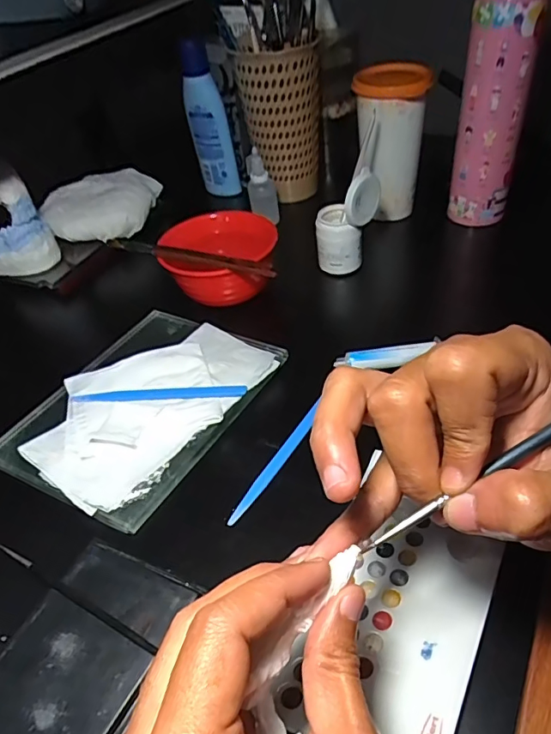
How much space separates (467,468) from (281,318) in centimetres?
51.4

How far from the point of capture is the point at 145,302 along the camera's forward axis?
25.05 inches

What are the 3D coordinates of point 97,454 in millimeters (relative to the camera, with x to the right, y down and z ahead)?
(-125, 68, 357)

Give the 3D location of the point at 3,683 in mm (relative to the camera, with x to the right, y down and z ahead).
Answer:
(-143, 167, 241)

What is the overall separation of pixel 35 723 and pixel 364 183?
0.459m

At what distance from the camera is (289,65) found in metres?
0.570

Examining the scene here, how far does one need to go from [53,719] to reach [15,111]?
71.6 cm

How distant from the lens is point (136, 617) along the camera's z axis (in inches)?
10.17

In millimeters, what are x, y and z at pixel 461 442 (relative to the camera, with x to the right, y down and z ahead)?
(63, 27, 160)

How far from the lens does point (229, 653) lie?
125mm

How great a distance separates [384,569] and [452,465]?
0.129m

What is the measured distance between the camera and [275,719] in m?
0.164

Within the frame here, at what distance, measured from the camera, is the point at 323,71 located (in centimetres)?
64.3

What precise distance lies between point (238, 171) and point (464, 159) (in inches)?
11.17

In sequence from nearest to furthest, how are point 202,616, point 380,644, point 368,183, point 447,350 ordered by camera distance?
1. point 202,616
2. point 447,350
3. point 380,644
4. point 368,183

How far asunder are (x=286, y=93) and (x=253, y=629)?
570mm

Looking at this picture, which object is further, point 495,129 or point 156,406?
point 495,129

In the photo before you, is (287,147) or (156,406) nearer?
(156,406)

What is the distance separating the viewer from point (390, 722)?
198mm

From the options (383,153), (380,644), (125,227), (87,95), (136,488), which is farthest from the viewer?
(87,95)

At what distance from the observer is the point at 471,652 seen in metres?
0.213

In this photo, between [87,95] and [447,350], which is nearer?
[447,350]

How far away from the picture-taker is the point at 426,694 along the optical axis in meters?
0.203
